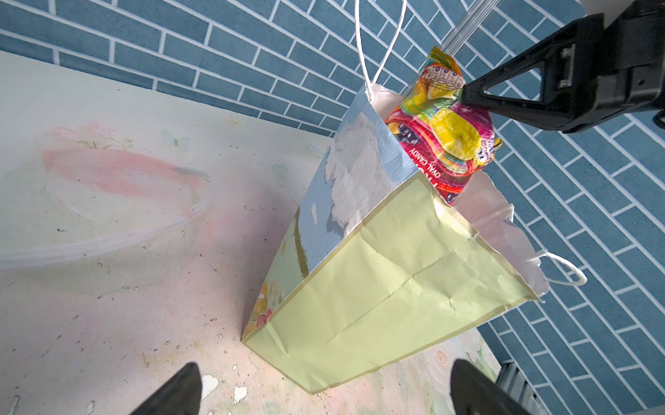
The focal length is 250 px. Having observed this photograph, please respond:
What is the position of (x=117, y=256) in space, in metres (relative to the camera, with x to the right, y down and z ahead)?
(-0.232, 0.049, 0.265)

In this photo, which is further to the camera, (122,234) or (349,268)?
(122,234)

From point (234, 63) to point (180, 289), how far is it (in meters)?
0.41

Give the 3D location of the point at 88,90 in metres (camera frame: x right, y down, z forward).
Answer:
(-0.344, -0.154, 0.357)

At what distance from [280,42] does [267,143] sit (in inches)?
7.18

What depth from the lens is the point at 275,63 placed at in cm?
54.0

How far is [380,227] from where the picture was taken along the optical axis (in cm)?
17.4

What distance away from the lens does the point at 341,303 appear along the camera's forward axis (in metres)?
0.21

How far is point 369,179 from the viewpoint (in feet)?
0.59

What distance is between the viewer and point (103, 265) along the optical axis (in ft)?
0.83

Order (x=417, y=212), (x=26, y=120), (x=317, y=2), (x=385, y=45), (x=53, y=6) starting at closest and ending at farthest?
1. (x=417, y=212)
2. (x=26, y=120)
3. (x=53, y=6)
4. (x=317, y=2)
5. (x=385, y=45)

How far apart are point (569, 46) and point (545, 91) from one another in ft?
0.10

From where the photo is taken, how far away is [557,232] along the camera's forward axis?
1.961ft

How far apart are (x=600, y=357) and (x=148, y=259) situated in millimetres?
879

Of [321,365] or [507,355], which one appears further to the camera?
[507,355]

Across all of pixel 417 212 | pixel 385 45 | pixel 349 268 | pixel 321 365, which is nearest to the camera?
pixel 417 212

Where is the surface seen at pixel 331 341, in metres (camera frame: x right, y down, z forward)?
(-0.001, 0.115, 0.226)

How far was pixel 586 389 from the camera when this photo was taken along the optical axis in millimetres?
568

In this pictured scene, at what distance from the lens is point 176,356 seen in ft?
0.81

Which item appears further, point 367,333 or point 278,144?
point 278,144

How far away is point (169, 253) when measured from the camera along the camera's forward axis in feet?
0.98

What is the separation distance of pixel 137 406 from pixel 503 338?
79.8 cm

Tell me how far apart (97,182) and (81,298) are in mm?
134
